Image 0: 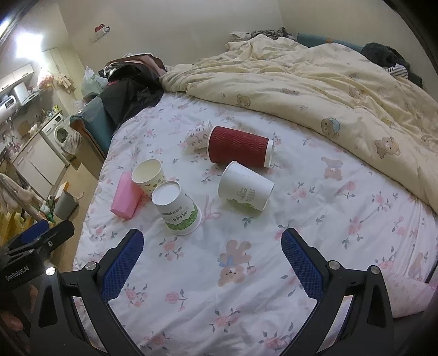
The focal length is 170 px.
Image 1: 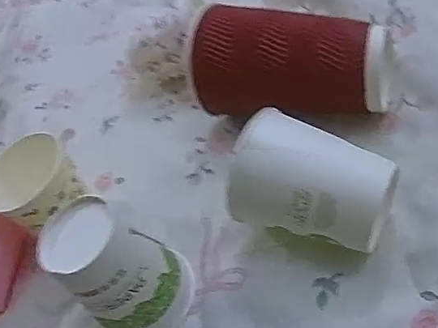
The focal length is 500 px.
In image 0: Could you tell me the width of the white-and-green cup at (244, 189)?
About 5.8 centimeters.
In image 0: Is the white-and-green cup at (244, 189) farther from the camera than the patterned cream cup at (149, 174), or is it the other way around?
The patterned cream cup is more distant.
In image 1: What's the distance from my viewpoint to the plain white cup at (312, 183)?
The plain white cup at (312, 183) sits about 25.4 centimeters away.
